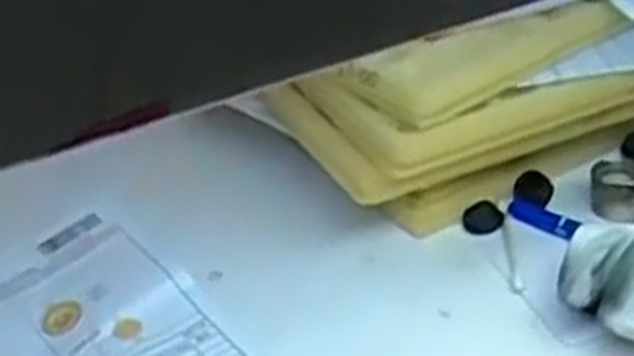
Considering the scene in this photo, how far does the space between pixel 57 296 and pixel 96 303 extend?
20 millimetres

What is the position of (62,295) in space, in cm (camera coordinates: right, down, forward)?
(-11.1, 5.1, 49.2)

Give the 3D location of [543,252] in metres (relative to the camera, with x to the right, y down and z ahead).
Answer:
(0.103, 0.034, 0.502)

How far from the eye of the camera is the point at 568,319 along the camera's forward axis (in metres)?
0.448

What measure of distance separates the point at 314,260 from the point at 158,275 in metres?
0.070

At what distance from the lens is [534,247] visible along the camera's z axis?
50.8 cm

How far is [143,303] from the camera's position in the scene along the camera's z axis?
0.480 m

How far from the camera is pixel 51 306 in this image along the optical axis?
1.602 feet

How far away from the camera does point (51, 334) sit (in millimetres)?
481

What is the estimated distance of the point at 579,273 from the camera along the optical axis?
1.482ft

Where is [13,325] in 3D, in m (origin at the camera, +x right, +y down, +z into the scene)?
(-0.131, 0.064, 0.485)

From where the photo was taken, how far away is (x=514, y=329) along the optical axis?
467 mm

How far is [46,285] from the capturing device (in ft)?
1.625

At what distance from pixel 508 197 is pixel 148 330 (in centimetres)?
18.4

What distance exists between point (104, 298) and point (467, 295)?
157mm

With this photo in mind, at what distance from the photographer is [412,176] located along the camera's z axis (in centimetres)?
48.3

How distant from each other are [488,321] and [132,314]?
5.97 inches

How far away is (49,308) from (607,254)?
0.784 ft
